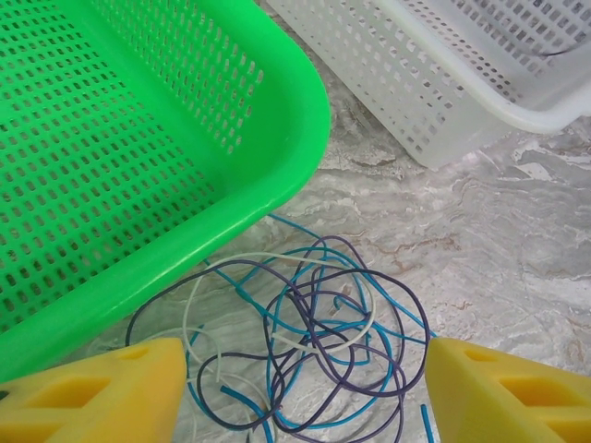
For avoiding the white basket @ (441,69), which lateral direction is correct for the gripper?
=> left
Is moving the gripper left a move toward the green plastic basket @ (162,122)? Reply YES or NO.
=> YES
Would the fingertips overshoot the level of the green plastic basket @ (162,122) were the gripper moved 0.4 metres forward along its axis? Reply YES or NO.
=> YES
